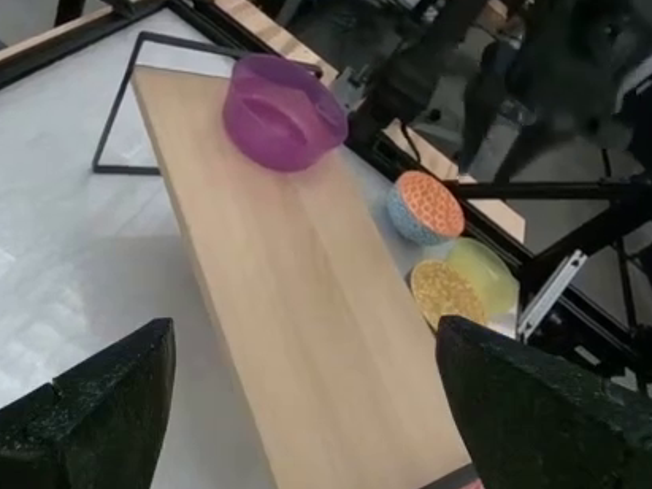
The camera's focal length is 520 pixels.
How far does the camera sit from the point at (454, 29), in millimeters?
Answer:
That's 685 millimeters.
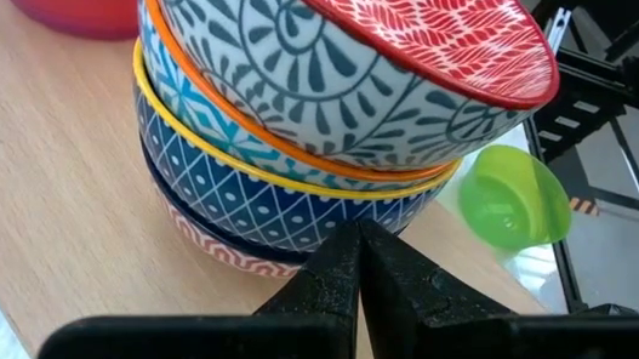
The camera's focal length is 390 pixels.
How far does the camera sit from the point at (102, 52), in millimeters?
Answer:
That's 217 millimeters.
